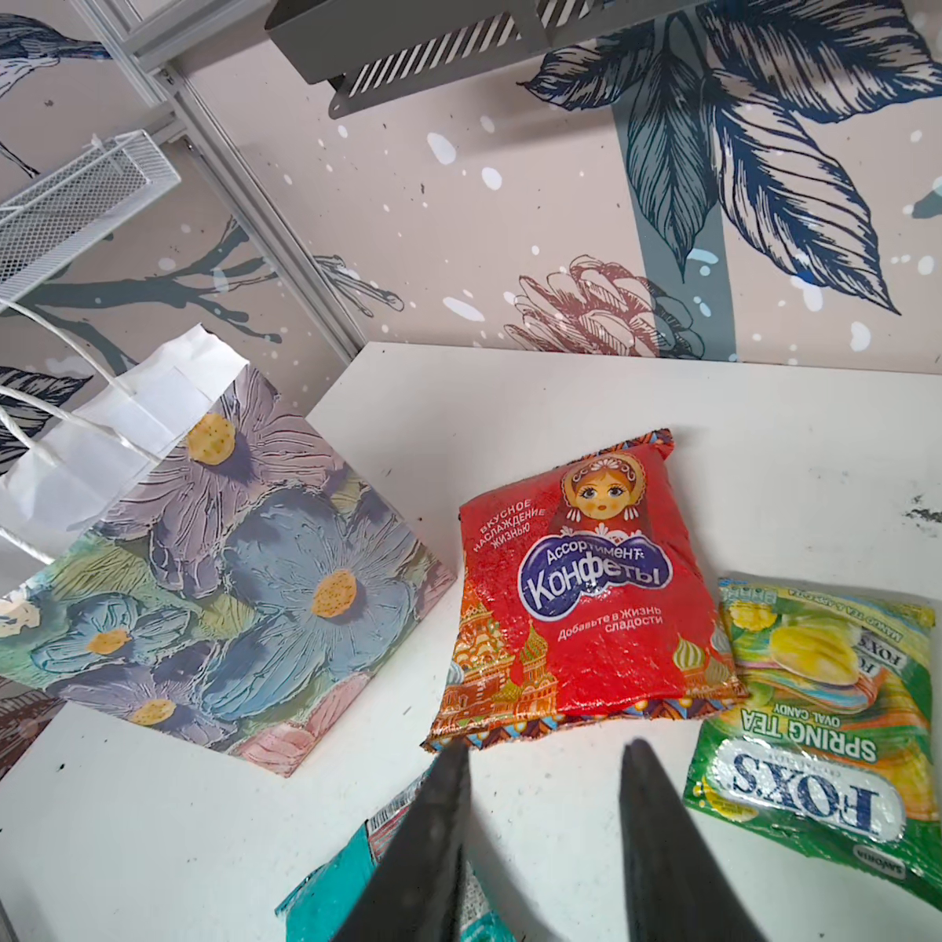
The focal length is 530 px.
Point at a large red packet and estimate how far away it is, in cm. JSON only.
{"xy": [591, 633], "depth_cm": 36.9}
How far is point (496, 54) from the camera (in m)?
0.31
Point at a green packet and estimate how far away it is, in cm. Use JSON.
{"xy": [811, 767], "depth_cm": 30.4}
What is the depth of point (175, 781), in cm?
48.8
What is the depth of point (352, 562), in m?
0.42
